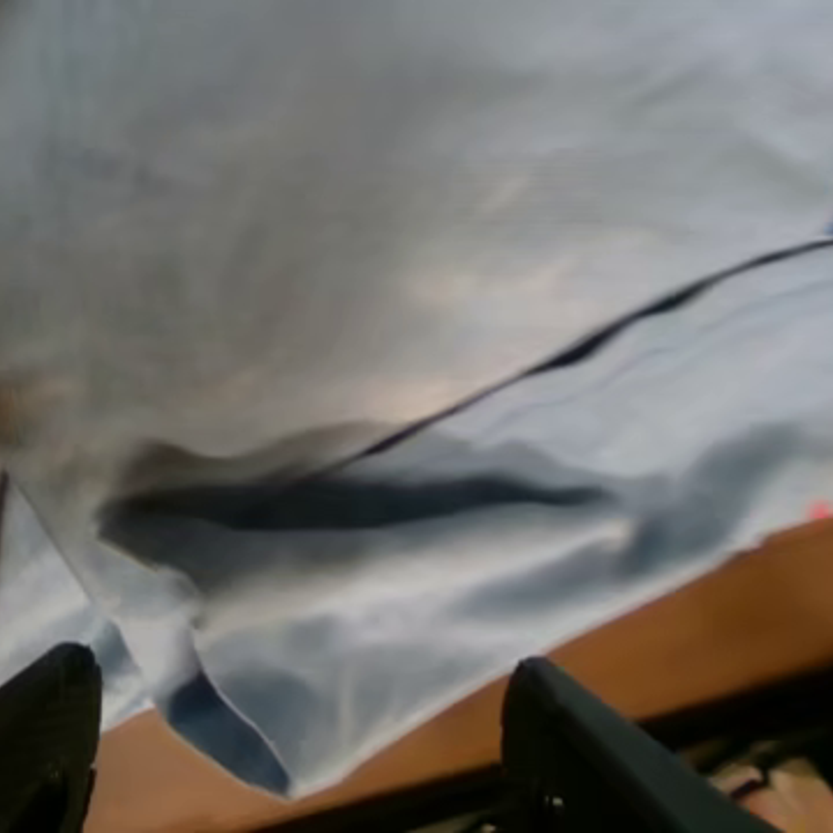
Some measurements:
The arm brings its fingertips to the cloth near [225, 223] by translating the gripper 1 cm to the left, 5 cm up and 4 cm forward.
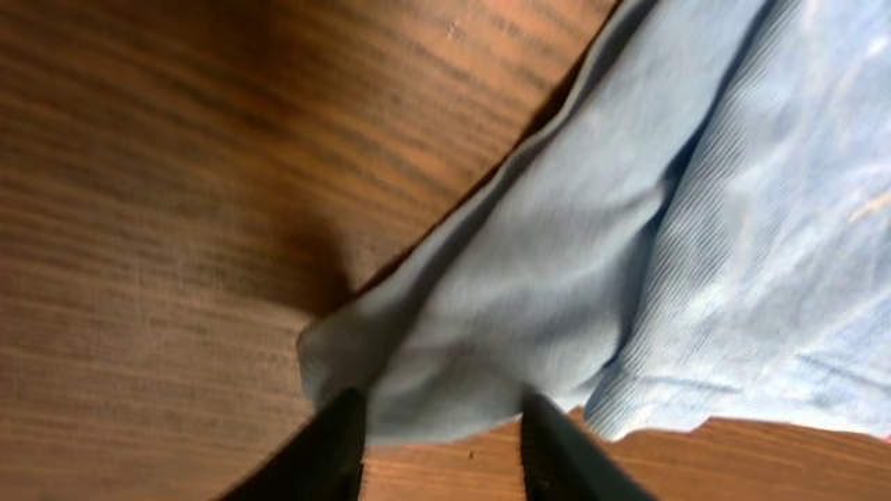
The arm brings its fingertips to the grey cloth near [650, 283] by translating the gripper 5 cm to the right, 2 cm up and 3 cm forward.
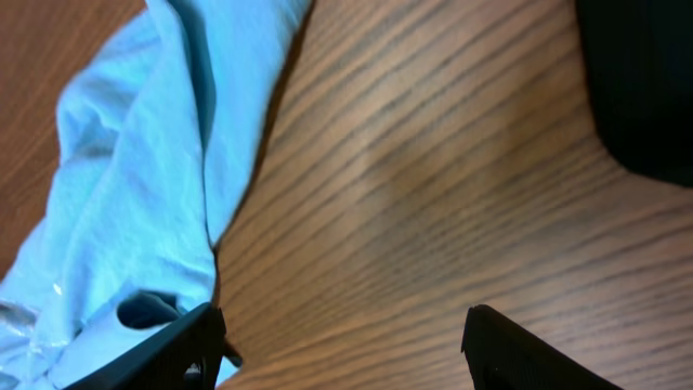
The arm brings its fingertips to the cloth near [162, 106] by translating the gripper 10 cm to the left, 3 cm up and 12 cm forward.
